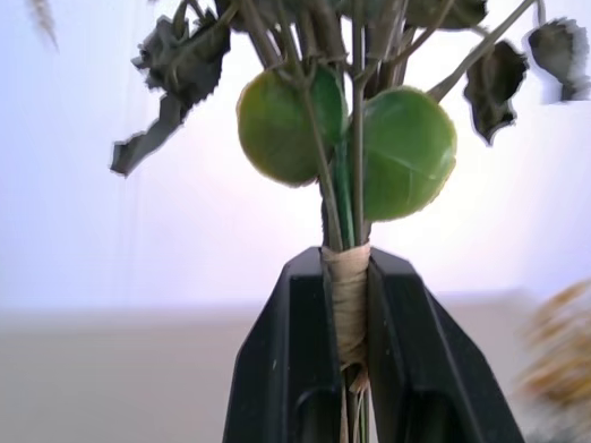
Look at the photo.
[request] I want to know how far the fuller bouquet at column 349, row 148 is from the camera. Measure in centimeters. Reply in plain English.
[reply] About 8.8 cm.
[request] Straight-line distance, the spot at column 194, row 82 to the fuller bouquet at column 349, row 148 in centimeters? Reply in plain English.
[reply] Somewhere around 4.3 cm.
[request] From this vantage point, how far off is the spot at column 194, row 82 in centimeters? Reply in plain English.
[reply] About 10.6 cm from the camera.
